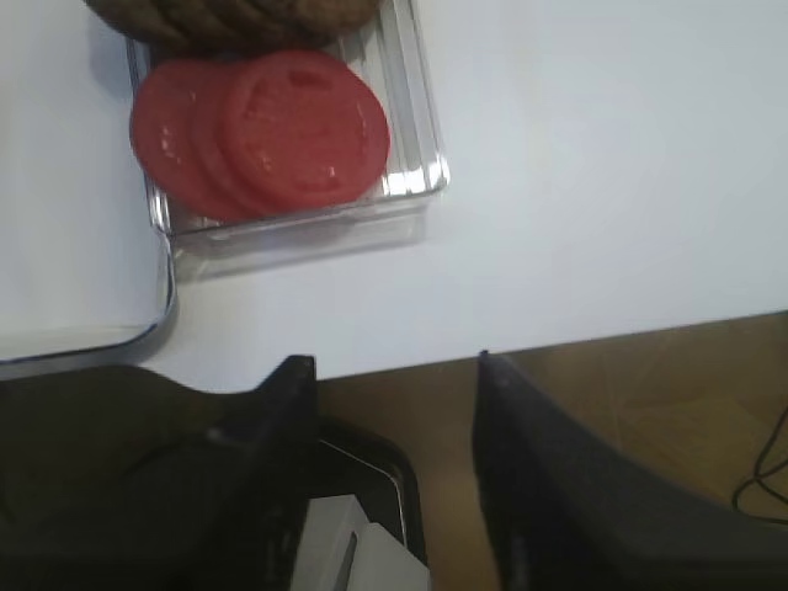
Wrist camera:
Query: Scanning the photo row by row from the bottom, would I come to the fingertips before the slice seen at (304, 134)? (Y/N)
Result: Y
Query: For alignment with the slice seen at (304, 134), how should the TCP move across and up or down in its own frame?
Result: 4.2 cm to the left, 3.2 cm up
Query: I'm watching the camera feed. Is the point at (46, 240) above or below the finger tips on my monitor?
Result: above
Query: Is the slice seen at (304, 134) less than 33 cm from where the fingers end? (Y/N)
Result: Y
